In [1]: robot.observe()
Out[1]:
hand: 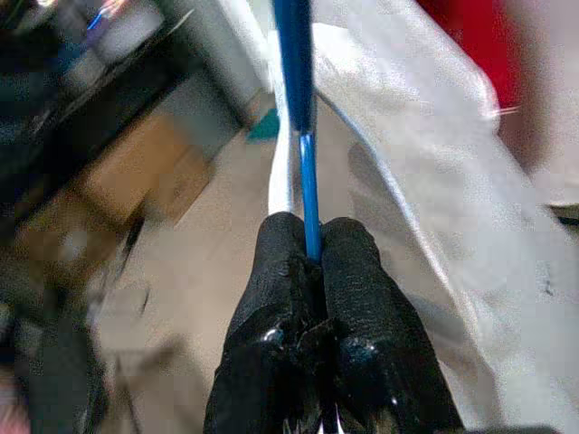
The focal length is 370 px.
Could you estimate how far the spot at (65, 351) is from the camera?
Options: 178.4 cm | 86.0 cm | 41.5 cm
86.0 cm
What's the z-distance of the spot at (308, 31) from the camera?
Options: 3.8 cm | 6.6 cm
6.6 cm
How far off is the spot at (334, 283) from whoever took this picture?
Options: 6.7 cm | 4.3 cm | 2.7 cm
6.7 cm
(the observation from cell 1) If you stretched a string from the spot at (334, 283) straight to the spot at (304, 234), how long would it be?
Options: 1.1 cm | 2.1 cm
2.1 cm
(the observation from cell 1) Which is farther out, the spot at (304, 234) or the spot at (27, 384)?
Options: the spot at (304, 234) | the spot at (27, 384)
the spot at (27, 384)
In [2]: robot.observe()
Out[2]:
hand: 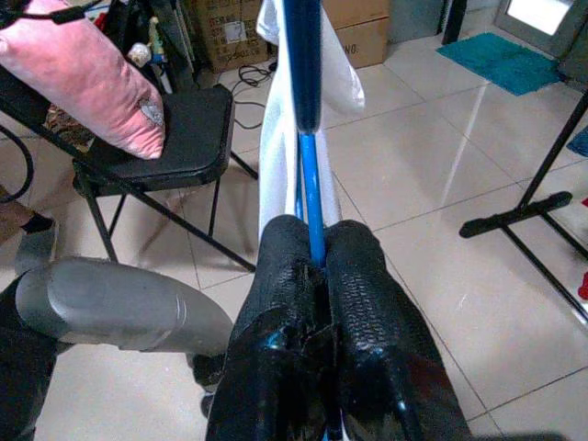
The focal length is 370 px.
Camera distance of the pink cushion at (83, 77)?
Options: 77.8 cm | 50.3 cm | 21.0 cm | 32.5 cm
77.8 cm
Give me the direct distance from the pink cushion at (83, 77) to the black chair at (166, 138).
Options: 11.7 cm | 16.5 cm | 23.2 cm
23.2 cm
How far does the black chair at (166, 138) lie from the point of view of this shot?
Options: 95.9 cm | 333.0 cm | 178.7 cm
95.9 cm
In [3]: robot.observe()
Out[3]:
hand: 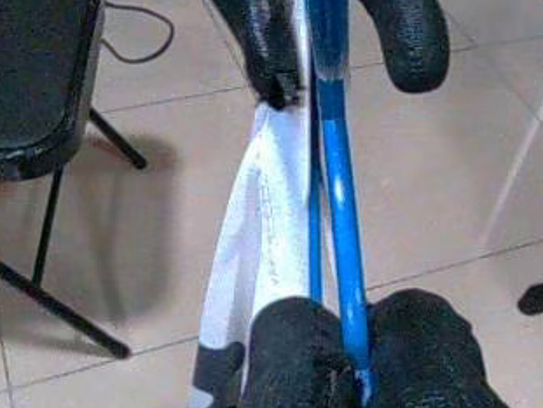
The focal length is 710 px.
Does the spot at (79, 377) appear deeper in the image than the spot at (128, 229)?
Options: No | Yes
No
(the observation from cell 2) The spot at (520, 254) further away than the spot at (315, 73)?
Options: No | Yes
Yes
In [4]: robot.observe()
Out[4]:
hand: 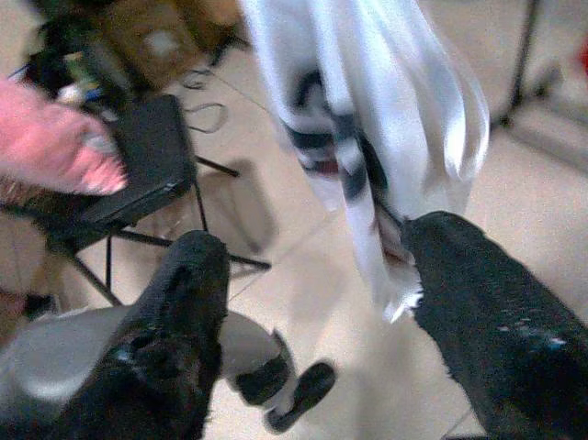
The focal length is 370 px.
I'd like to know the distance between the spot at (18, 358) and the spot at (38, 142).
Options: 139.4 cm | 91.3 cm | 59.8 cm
59.8 cm
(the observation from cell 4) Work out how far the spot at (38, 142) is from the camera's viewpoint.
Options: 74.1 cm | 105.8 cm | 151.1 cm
74.1 cm
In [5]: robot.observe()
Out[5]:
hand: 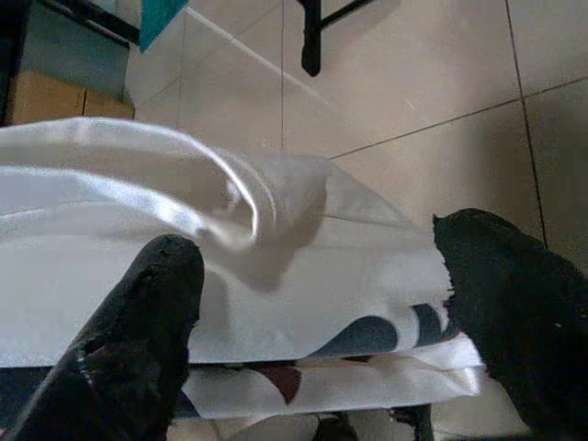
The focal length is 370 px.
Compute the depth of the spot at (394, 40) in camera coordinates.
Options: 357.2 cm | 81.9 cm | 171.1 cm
81.9 cm
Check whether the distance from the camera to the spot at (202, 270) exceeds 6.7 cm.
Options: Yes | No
Yes
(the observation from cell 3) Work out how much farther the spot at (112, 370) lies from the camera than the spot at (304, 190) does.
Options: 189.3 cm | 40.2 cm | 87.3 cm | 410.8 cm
87.3 cm
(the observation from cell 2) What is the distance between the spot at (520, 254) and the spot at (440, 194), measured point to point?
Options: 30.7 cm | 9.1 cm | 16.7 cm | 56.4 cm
30.7 cm
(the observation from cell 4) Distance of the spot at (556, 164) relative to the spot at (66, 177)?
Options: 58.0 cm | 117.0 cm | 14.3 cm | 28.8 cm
117.0 cm
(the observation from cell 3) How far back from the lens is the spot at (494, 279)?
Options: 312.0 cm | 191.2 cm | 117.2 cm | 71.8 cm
117.2 cm
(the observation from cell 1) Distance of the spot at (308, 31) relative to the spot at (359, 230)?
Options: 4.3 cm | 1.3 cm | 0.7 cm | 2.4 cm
4.3 cm
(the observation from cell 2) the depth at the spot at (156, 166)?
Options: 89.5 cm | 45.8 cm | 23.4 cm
89.5 cm
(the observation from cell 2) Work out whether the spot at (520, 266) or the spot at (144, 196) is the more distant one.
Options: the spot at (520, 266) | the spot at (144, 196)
the spot at (520, 266)
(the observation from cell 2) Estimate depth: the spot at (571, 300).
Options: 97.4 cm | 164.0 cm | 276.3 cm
97.4 cm
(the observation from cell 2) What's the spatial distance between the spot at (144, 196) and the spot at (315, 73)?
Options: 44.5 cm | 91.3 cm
91.3 cm
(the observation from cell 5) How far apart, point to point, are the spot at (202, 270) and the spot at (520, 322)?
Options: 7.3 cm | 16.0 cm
7.3 cm
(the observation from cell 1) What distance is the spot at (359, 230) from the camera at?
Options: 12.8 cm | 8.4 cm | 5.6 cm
8.4 cm
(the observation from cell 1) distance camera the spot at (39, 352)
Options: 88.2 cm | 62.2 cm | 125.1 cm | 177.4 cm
88.2 cm
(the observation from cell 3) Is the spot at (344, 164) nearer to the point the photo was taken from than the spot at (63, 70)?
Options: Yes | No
Yes
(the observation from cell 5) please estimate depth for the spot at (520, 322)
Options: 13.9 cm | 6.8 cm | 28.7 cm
6.8 cm
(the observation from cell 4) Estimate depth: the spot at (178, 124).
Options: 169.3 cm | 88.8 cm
88.8 cm
